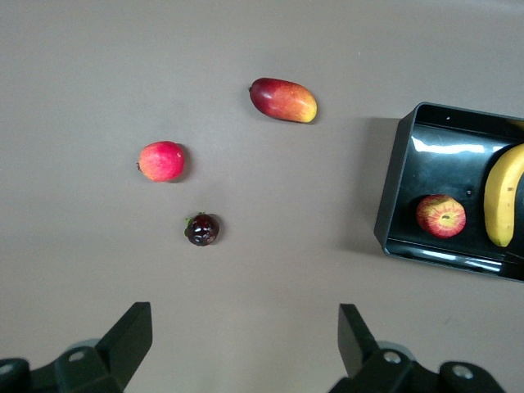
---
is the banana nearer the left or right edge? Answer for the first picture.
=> right
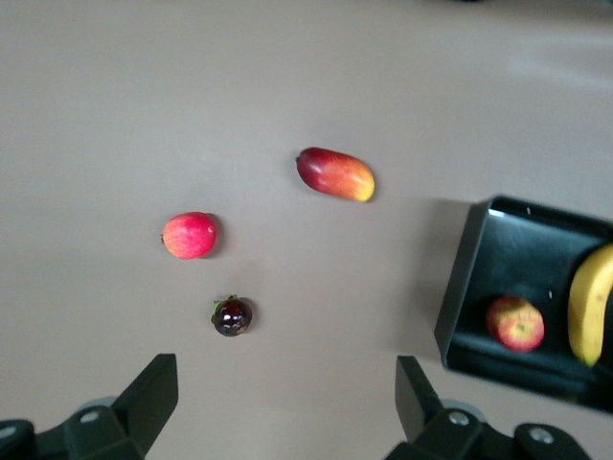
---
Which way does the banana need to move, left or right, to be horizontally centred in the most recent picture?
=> left
